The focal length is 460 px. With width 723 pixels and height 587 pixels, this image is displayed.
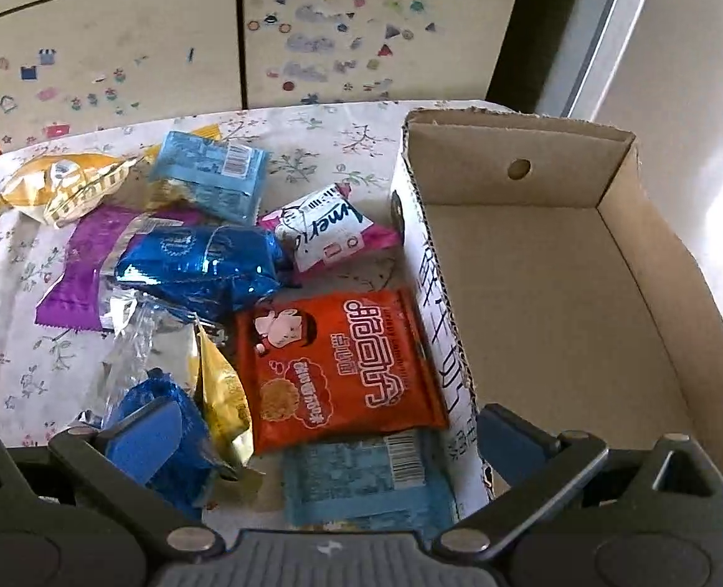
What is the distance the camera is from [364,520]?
0.201m

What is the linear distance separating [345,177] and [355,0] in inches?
6.55

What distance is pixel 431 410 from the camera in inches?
8.83

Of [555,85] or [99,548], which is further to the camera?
[555,85]

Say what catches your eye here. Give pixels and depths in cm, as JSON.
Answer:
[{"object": "orange snack packet", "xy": [344, 364], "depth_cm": 23.1}]

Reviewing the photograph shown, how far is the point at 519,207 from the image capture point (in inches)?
13.46

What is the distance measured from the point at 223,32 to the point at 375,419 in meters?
0.336

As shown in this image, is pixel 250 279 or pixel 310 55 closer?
pixel 250 279

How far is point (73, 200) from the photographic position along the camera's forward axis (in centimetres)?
26.3

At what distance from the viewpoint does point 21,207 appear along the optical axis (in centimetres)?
27.6

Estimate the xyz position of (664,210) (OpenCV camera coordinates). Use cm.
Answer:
(45.0, -12.2, 56.9)

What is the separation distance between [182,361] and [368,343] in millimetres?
98

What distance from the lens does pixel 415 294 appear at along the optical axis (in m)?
0.269

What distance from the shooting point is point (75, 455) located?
71mm

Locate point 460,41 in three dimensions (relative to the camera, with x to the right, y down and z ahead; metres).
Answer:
(0.103, -0.253, 0.409)

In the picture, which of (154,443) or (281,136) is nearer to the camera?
(154,443)

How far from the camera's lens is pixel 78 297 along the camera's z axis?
241 millimetres

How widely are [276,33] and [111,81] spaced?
0.156 m
